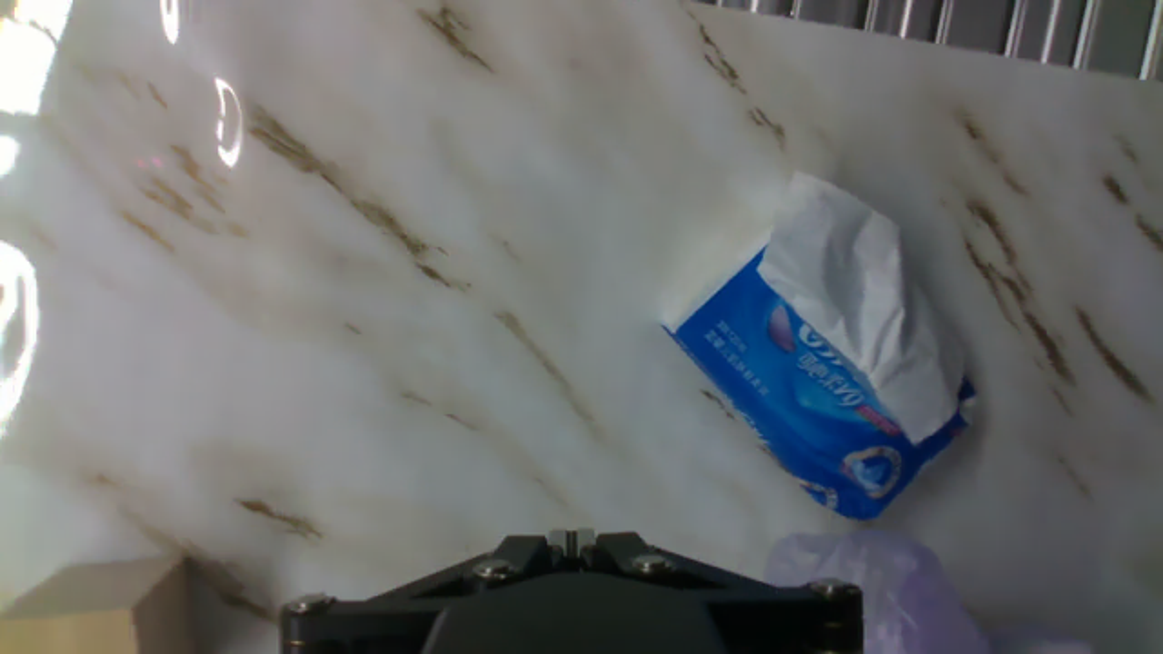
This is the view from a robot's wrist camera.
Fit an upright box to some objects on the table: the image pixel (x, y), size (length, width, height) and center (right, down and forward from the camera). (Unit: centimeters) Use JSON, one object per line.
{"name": "blue tissue pack", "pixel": [813, 409], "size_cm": [13.7, 7.2, 5.4], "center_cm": [10.7, 2.9, 40.6]}

